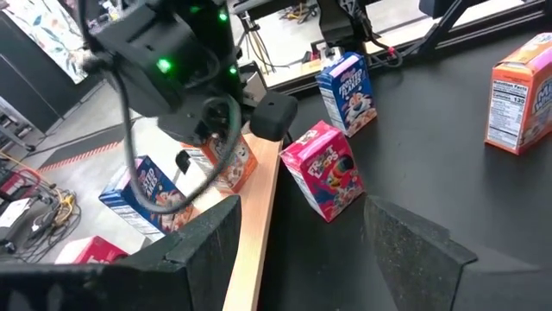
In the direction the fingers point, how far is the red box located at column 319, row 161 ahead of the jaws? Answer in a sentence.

Counting only the direction the gripper points, the red box located at column 319, row 161 is ahead of the jaw tips by 22 cm.

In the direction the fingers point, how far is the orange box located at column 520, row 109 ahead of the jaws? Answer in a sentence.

Counting only the direction the gripper points, the orange box located at column 520, row 109 is ahead of the jaw tips by 22 cm.

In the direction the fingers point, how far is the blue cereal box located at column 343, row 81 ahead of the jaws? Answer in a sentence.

Counting only the direction the gripper points, the blue cereal box located at column 343, row 81 is ahead of the jaw tips by 36 cm.

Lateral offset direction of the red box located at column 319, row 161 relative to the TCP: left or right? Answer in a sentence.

To reach the red box located at column 319, row 161, the hand has to go right.

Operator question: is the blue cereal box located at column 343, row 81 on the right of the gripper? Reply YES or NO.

YES

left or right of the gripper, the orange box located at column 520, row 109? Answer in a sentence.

To center on the orange box located at column 520, row 109, the arm must translate right.

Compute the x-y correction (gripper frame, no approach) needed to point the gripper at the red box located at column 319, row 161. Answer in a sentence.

In the tool frame, pointing the fingers straight at the red box located at column 319, row 161 calls for a shift of 4 cm to the right and 6 cm down.

